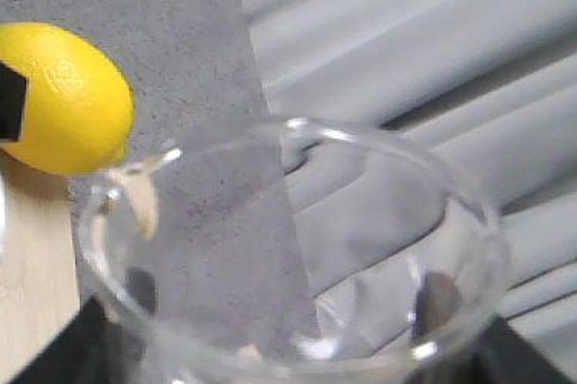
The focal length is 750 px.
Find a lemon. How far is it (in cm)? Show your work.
Pixel: (77, 119)
Opposite edges: (46, 23), (76, 173)
Apparent span = √((76 − 46)² + (173 − 23)²) = 153 px
Real span ≈ 7.3 cm
Distance from the camera = focal length × real span ÷ apparent span = 750 × 7.3 ÷ 153 = 35.8 cm
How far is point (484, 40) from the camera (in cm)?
67.9
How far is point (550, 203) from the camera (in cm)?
63.0
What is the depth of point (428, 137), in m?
0.67
